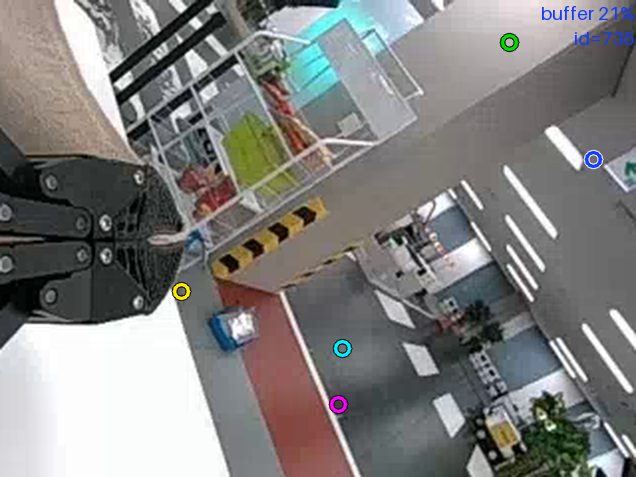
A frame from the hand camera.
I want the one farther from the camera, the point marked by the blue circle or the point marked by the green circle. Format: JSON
{"value": "point marked by the blue circle"}
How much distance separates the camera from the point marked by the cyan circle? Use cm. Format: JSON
{"value_cm": 405}
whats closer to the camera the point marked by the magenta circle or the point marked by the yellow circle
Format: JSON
{"value": "point marked by the yellow circle"}
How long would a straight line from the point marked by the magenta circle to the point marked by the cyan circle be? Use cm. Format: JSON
{"value_cm": 80}
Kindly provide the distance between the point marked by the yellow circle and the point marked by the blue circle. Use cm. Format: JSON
{"value_cm": 344}
